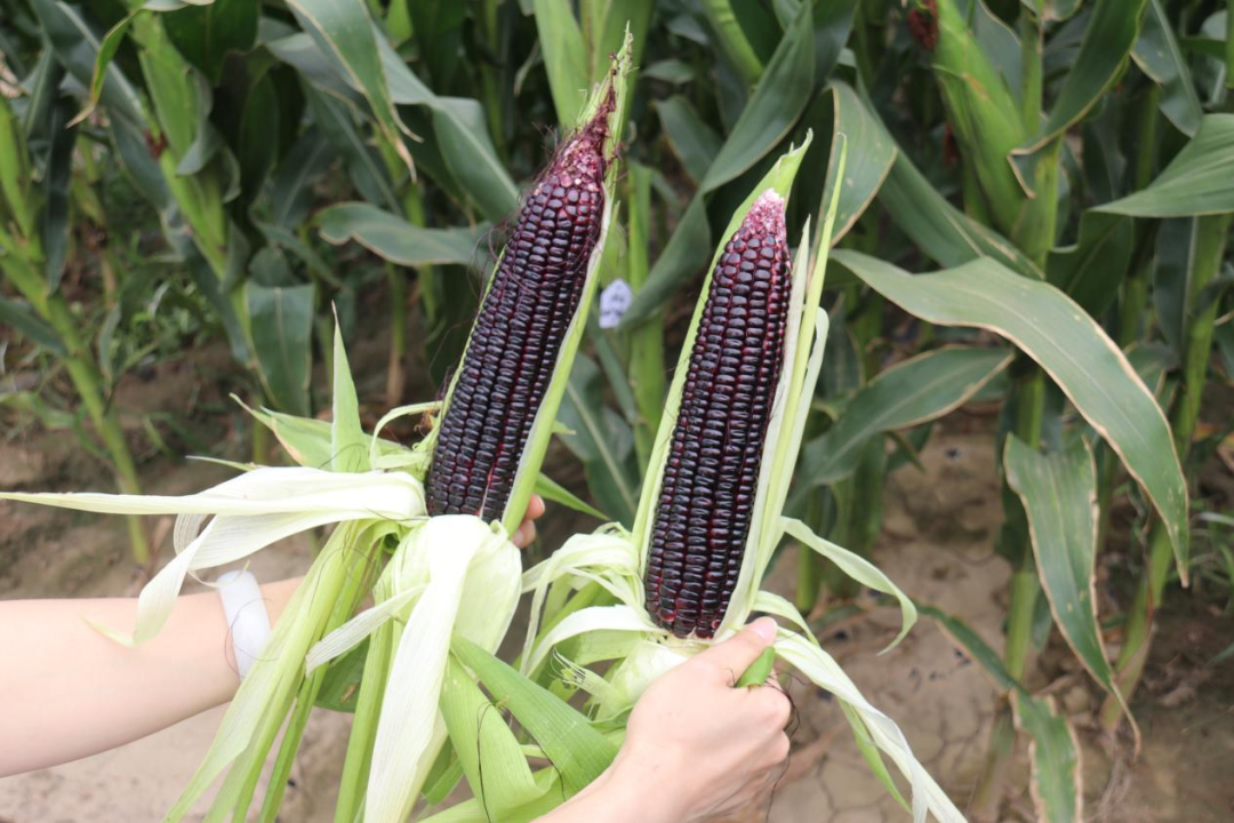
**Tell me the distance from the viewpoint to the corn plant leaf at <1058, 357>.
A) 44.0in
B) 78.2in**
A

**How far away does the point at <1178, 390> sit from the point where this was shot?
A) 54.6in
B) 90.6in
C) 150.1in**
A

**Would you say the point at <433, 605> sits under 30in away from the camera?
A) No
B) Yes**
A

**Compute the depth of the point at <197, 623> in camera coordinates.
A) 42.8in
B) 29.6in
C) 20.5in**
A

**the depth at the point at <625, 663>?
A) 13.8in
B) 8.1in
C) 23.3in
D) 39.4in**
D

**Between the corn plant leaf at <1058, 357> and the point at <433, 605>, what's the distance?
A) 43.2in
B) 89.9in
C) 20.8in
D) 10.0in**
C

